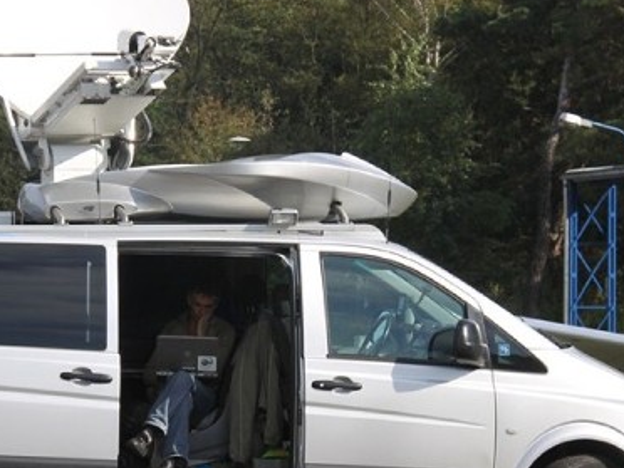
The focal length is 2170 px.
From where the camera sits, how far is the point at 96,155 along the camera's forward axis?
1503 cm

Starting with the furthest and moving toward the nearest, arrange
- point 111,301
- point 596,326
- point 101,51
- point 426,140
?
point 426,140 → point 596,326 → point 101,51 → point 111,301

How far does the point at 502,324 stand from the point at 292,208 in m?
1.40

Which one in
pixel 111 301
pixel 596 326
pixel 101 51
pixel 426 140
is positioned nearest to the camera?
pixel 111 301

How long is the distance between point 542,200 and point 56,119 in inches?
1943

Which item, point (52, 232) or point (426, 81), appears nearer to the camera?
point (52, 232)

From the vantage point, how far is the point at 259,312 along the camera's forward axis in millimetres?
12876

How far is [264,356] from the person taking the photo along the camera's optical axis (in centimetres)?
1250

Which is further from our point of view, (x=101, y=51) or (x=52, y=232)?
(x=101, y=51)

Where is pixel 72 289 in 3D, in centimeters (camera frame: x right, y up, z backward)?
(-131, -31, -1190)

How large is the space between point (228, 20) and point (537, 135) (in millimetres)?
12257

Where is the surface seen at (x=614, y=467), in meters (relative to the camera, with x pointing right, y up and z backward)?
(1.71, -1.32, -12.45)

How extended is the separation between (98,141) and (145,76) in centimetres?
76

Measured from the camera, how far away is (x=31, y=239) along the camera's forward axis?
11.9 m

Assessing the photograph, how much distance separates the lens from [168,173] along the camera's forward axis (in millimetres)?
12595

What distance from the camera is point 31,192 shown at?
42.7 feet

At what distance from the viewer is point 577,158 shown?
62.5 metres

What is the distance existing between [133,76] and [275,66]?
189 feet

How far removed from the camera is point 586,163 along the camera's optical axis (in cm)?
6205

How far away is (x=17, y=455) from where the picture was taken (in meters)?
11.7

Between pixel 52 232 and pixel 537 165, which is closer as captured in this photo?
pixel 52 232

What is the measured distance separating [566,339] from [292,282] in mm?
7022

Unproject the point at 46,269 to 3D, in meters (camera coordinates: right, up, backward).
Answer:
(-1.46, -0.19, -11.90)
